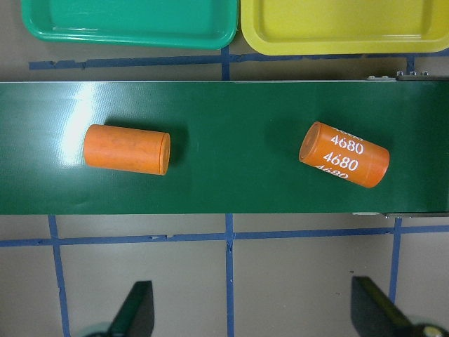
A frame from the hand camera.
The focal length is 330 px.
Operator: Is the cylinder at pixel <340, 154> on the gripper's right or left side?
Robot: Right.
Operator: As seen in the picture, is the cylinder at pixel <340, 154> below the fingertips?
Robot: No.
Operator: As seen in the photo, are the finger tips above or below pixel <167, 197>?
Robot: Below.
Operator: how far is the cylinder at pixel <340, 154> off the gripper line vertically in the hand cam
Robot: Up: 5.3 centimetres.
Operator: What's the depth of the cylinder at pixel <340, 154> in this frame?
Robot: 33.1 centimetres.
